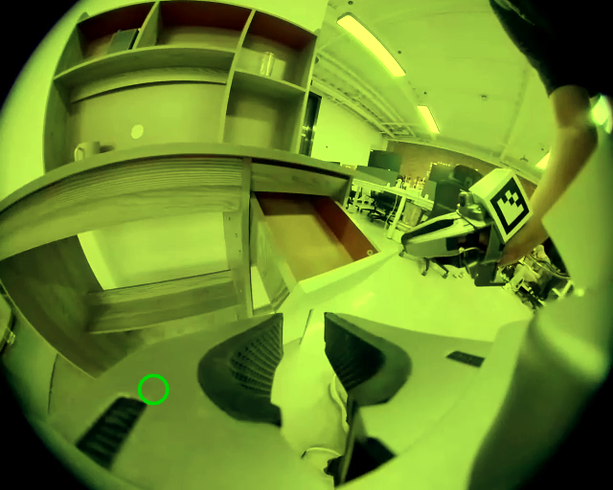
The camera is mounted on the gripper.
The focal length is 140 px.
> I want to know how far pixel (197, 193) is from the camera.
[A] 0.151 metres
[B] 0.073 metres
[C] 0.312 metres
A
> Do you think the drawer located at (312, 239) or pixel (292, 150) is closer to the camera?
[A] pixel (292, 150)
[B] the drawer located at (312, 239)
B
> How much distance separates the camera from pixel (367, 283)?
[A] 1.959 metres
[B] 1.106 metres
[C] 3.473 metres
B
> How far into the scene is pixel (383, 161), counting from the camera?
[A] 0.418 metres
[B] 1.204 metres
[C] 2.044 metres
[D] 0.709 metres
C
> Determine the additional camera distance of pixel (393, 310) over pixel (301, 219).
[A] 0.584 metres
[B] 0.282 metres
A
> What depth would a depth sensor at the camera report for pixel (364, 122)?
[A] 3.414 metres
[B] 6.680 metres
A
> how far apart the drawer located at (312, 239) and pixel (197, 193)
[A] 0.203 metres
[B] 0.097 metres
A
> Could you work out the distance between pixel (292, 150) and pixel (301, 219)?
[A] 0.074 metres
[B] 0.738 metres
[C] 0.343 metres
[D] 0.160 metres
C
